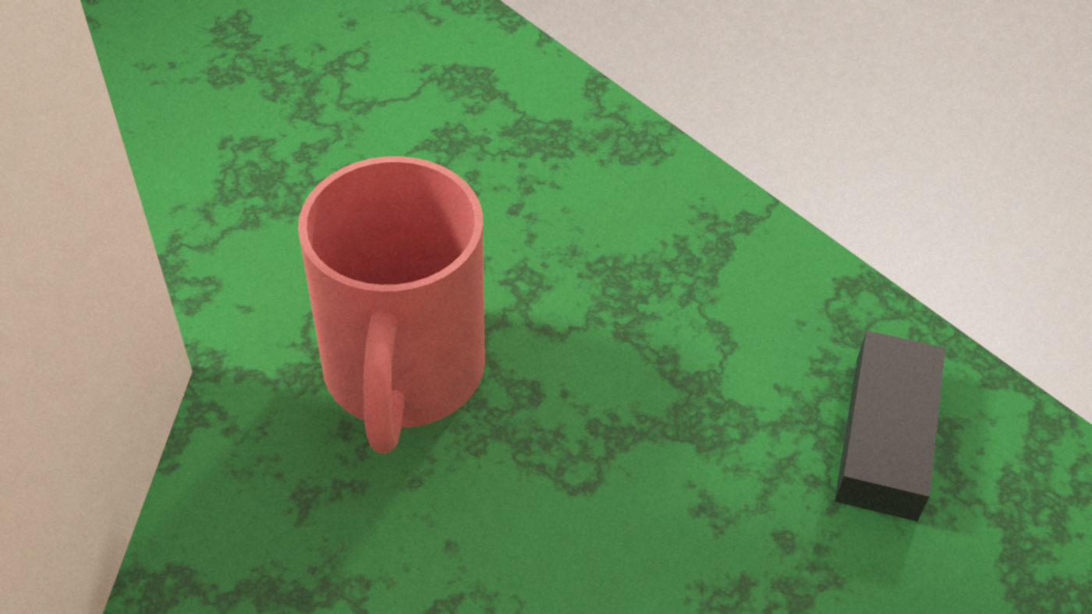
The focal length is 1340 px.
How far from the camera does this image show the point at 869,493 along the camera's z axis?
0.522 m

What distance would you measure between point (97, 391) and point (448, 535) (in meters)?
0.142

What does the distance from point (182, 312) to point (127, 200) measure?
0.120 meters

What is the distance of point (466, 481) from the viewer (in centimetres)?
53.4

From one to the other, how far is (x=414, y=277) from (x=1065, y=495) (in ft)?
0.926

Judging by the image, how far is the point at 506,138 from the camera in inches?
25.93

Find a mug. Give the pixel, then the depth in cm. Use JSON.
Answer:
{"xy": [417, 319], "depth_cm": 49.7}

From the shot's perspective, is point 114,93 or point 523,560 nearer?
point 523,560

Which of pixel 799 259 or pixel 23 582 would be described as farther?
pixel 799 259

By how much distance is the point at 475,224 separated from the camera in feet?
1.650

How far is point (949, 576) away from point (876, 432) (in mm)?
62

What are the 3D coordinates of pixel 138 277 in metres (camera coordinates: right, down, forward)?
(-0.149, -0.011, 0.490)

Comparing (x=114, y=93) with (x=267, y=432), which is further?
(x=114, y=93)

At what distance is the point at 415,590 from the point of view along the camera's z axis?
503 mm

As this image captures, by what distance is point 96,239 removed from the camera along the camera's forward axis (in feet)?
1.469

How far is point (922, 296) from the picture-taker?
1810 mm

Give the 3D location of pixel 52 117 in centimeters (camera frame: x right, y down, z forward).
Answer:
(-14.9, -5.7, 40.4)

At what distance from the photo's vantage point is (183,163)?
2.106 ft
